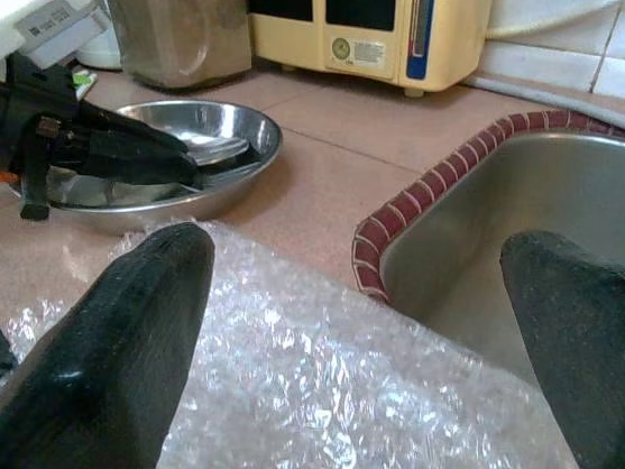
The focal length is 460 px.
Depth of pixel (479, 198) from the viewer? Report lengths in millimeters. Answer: 359 millimeters.
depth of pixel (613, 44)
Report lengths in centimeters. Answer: 40.9 centimeters.
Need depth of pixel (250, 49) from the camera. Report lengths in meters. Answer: 0.465 meters.
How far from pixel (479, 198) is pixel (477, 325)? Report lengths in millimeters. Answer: 105 millimeters.
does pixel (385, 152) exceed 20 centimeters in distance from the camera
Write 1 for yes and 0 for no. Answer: 1
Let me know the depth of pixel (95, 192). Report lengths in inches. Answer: 10.7 inches.
